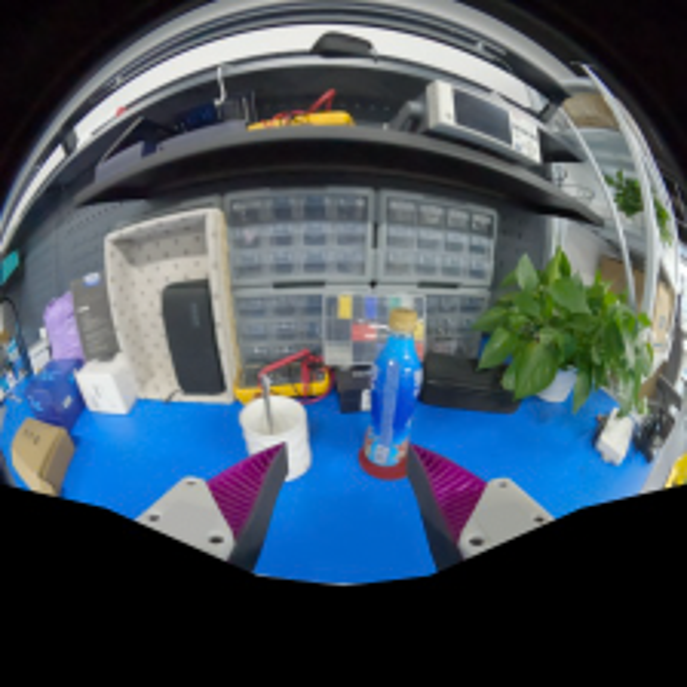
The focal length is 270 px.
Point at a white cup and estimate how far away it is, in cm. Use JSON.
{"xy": [289, 418], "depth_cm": 34.0}
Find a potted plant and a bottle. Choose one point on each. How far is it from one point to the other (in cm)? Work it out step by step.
Potted plant: at (553, 329), depth ≈ 32.4 cm
Bottle: at (397, 372), depth ≈ 28.3 cm
Gap in the image plane ≈ 27.6 cm
Depth gap = 32.4 - 28.3 = 4.1 cm
Straight-line distance = √(gap in the image plane² + depth gap²) = √(27.6² + 4.1²) = 27.9 cm
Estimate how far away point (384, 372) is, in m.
0.290
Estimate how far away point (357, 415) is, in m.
0.448
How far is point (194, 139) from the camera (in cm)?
30.1
